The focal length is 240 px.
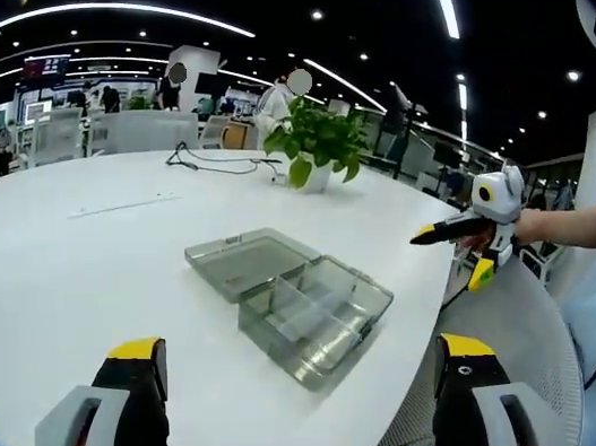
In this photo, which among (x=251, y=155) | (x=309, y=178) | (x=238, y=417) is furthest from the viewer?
(x=251, y=155)

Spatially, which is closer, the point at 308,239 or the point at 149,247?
the point at 149,247

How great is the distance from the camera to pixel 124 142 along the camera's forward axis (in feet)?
2.844

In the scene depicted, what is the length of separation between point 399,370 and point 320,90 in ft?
19.875

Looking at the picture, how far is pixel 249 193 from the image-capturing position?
26.39 inches

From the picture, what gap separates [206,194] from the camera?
0.593m

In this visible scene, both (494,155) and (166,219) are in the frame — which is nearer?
(166,219)

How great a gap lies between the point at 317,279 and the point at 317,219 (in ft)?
0.917

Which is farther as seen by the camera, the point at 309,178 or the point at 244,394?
the point at 309,178

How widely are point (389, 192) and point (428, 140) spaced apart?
4.685 metres

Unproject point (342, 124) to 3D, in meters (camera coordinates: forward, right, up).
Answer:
(0.708, 0.139, 0.315)

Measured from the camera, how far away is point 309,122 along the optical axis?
0.734 metres

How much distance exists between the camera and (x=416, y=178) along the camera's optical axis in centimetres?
506.4

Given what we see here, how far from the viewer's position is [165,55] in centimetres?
420.6

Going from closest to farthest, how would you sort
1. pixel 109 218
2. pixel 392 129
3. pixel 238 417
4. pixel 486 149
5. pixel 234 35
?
pixel 238 417, pixel 109 218, pixel 392 129, pixel 234 35, pixel 486 149

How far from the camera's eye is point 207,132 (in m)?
2.756

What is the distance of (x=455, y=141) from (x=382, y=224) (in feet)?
18.195

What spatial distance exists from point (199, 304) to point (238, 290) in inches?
2.21

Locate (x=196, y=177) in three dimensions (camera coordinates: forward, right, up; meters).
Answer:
(0.702, -0.322, 0.147)

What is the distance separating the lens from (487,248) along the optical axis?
0.839 ft

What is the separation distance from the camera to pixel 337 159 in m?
0.755

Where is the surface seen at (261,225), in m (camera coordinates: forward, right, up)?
(0.503, -0.077, -0.004)

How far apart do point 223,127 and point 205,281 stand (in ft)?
10.229
